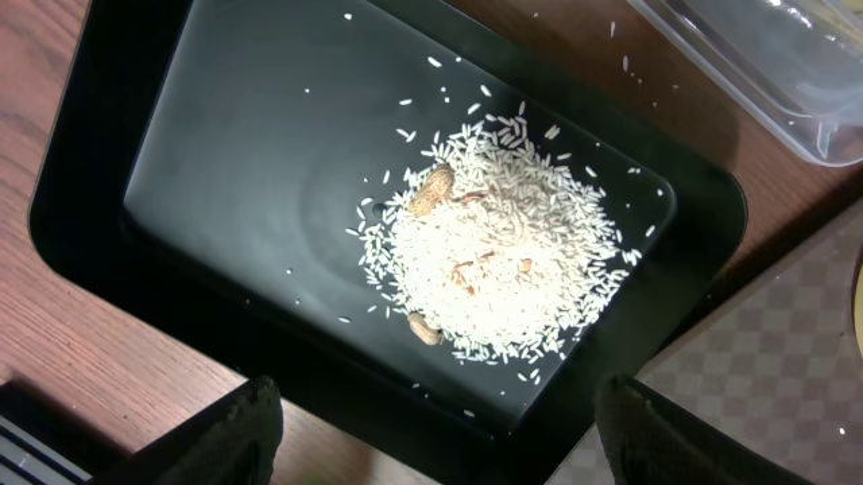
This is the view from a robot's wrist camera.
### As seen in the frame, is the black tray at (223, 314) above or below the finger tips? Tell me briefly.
The black tray at (223, 314) appears above the finger tips in the frame.

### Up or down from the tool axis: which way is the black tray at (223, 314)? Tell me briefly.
Move the gripper down.

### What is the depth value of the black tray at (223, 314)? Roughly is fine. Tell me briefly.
Roughly 23 cm from the viewpoint.

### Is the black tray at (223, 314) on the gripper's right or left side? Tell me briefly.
Left.

